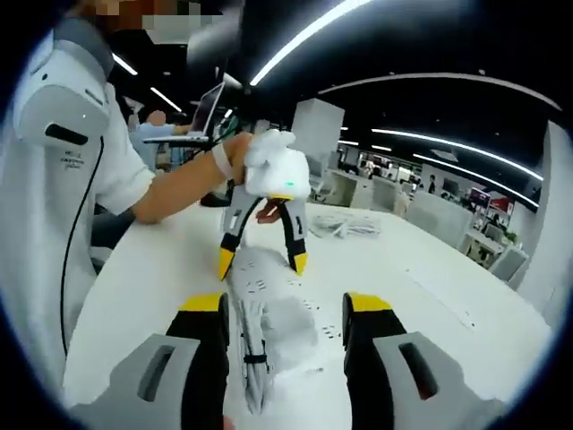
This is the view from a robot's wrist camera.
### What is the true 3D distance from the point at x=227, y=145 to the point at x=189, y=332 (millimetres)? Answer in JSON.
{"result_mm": 287}

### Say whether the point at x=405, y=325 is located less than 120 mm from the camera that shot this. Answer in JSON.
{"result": false}

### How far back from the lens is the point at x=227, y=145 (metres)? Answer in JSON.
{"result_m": 0.290}

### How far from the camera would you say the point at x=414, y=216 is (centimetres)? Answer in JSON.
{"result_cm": 103.4}

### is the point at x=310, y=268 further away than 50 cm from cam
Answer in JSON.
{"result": false}

